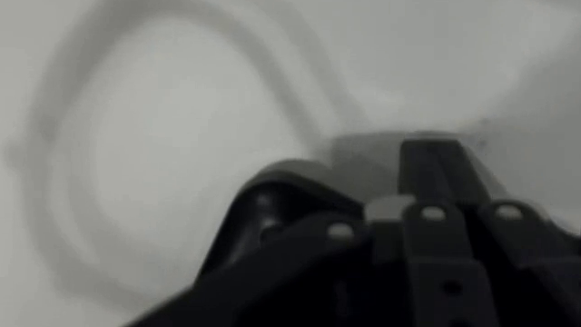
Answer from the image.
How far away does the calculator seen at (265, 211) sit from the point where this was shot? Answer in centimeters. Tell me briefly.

Estimated at 16.5 centimetres.

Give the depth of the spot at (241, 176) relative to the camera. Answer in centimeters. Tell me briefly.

Maybe 18.1 centimetres.

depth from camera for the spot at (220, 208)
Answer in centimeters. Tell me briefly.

18.4 centimetres from the camera.

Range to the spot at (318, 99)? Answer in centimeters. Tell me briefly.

Estimated at 17.2 centimetres.

